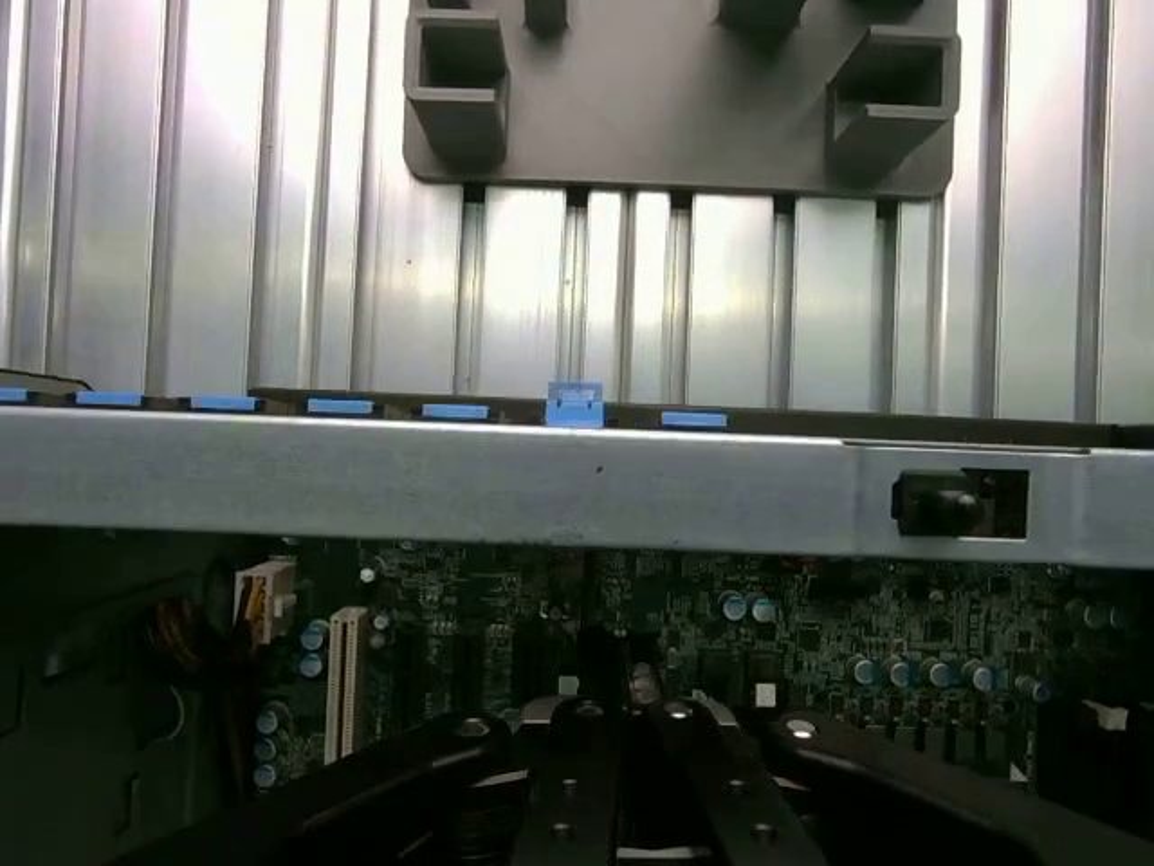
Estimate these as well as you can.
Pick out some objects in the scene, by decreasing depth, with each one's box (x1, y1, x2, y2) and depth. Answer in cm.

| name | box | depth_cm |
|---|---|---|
| gray plastic fixture | [404, 9, 510, 170] | 25.5 |
| gray plastic fixture | [826, 25, 959, 186] | 25.0 |
| green circuit board | [258, 541, 1140, 785] | 24.9 |

